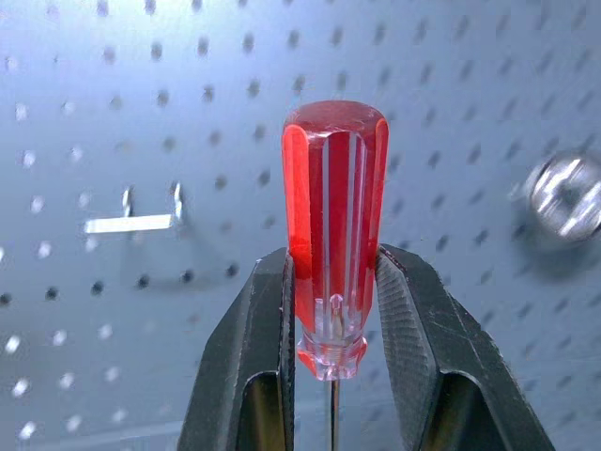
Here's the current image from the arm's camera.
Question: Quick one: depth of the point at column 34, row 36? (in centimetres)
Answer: about 19.0 cm

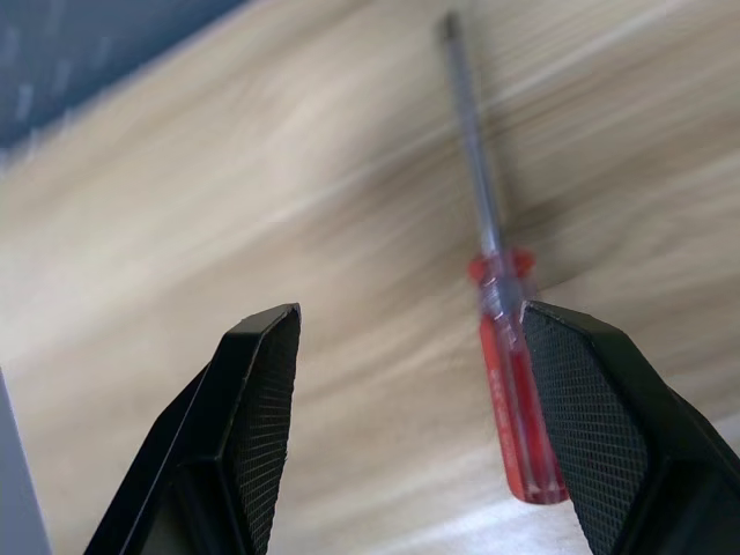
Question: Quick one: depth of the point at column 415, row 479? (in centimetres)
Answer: about 17.2 cm

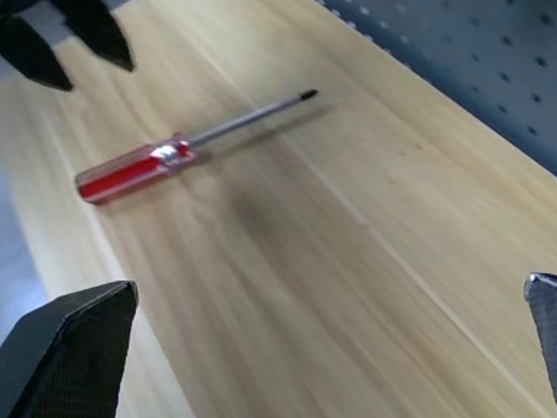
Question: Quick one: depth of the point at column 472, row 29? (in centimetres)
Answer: about 32.0 cm

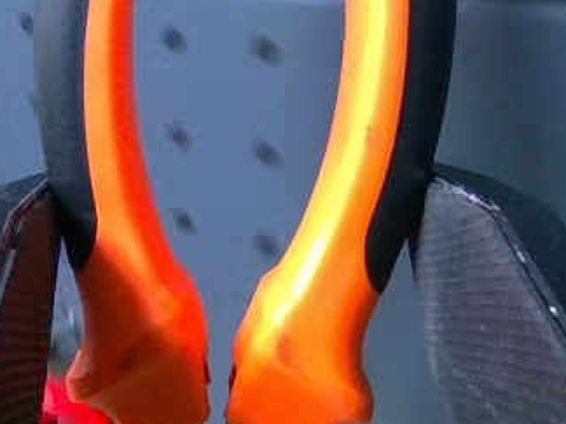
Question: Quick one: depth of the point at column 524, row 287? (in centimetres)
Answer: about 7.4 cm

